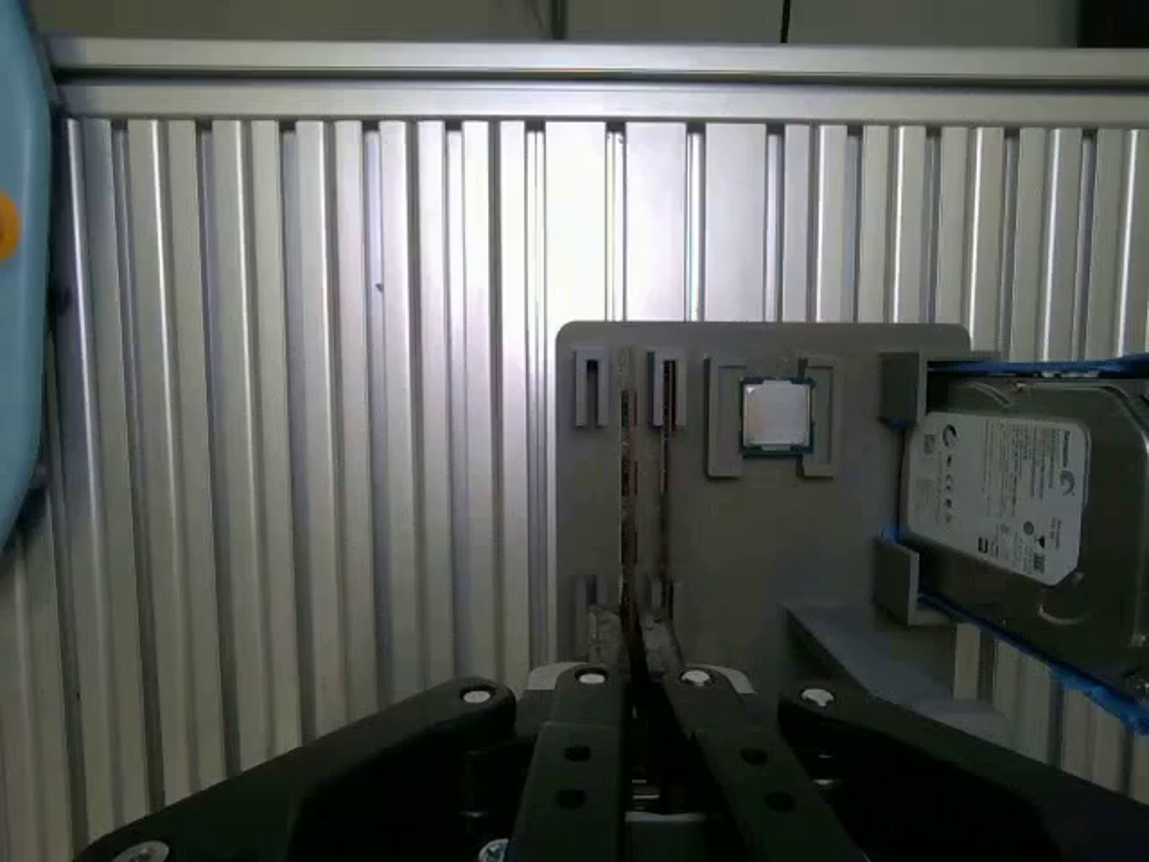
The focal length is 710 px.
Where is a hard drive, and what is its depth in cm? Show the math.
Pixel: (1027, 466)
Opposite edges: (1024, 374), (1024, 640)
Span in pixels = 640 − 374 = 266 px
Physical span ≈ 9.9 cm
Depth = focal length × physical span / span in pixels = 710 × 9.9 / 266 = 26.4 cm
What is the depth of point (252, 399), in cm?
34.8
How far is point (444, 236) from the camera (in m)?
0.343
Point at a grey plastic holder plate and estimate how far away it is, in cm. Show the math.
Pixel: (767, 530)
Opposite edges: (762, 324), (762, 688)
Span in pixels = 688 − 324 = 364 px
Physical span ≈ 18.3 cm
Depth = focal length × physical span / span in pixels = 710 × 18.3 / 364 = 35.7 cm
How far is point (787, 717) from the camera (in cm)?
10.9
